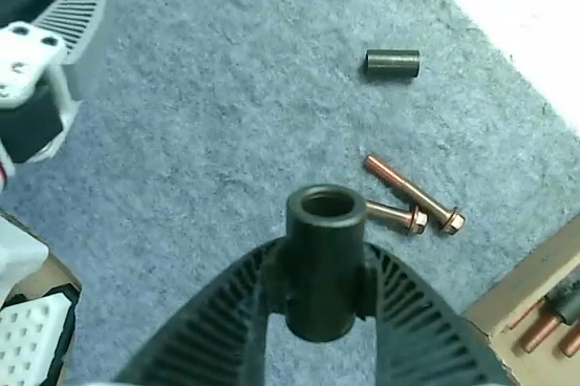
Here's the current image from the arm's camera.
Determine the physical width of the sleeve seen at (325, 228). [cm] 1.9 centimetres
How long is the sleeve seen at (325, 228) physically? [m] 0.037 metres
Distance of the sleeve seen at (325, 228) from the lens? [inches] 3.9 inches
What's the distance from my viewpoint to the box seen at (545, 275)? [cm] 26.8 centimetres
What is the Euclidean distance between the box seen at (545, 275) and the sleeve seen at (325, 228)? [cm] 21.2 centimetres
